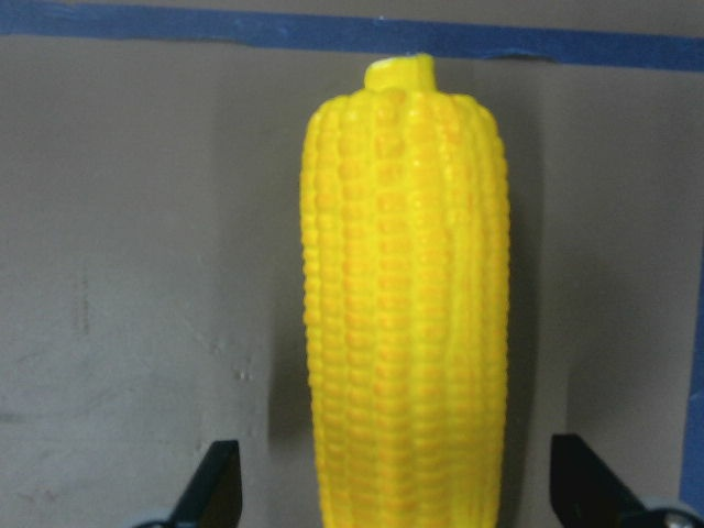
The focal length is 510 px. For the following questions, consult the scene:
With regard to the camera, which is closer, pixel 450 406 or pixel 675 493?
pixel 450 406

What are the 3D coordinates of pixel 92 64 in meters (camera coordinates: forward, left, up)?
(0.146, 0.075, 0.058)

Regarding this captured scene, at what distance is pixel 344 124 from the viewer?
0.114 meters

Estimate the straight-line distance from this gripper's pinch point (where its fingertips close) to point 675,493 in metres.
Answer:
0.092

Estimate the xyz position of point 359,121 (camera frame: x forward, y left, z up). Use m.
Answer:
(0.113, -0.001, 0.032)

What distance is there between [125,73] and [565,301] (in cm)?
14.6

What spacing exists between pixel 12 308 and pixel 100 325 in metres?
0.027

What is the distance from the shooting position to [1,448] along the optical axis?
157 millimetres

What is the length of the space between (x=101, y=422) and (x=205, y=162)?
0.086m

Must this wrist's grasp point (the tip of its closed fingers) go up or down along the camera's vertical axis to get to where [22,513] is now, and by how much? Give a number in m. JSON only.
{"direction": "down", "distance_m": 0.020}

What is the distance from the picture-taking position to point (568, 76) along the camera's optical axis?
14.9 centimetres

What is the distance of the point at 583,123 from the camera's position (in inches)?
5.91

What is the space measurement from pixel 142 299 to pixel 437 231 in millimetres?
93

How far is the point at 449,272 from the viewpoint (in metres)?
0.112

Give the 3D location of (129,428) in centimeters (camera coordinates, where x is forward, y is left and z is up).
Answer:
(15.7, 6.9, -5.0)

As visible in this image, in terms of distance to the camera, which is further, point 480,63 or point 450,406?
point 480,63

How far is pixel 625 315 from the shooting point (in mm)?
156

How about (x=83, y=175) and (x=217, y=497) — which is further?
(x=83, y=175)

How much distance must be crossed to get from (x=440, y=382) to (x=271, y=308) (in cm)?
6.1

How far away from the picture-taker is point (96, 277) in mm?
152

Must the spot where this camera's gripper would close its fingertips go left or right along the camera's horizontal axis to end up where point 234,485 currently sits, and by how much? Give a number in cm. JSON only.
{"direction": "left", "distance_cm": 4.3}

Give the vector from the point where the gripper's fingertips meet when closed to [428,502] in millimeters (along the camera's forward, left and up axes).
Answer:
(-45, -5, 4)

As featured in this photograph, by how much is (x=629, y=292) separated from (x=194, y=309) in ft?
0.434

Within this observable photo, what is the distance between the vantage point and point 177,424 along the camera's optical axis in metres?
0.157

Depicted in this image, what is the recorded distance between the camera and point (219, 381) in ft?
0.511
